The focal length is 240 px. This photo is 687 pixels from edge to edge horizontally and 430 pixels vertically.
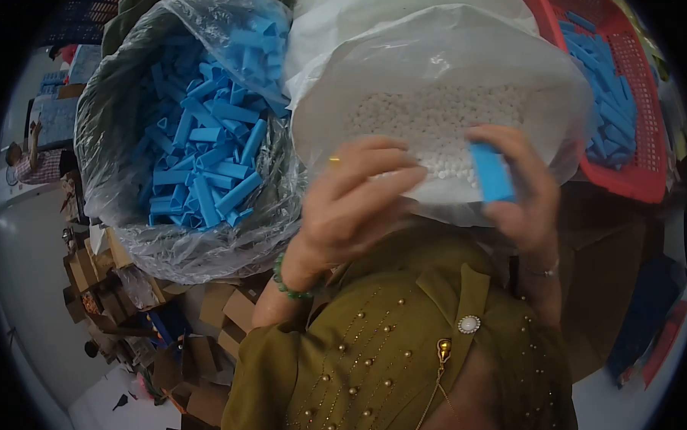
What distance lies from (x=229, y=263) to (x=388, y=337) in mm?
335

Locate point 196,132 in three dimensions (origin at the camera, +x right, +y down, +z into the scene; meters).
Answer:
(-0.267, -0.154, 0.347)

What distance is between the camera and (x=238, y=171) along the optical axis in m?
0.37

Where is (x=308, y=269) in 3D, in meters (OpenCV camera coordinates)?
(-0.034, 0.052, 0.221)

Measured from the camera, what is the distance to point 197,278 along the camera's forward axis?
38.9cm

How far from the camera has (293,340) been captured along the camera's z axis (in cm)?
20.1

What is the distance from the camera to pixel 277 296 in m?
0.27

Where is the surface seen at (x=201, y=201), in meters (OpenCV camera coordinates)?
(-0.243, -0.026, 0.349)

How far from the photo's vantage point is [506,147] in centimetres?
13.9

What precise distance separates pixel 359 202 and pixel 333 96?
6.70 inches

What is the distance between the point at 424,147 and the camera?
1.014ft

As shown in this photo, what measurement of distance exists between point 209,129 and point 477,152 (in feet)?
1.32

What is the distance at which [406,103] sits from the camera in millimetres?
300

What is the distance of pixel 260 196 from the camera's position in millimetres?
385

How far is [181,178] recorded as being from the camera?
1.187ft

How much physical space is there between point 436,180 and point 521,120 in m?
0.17
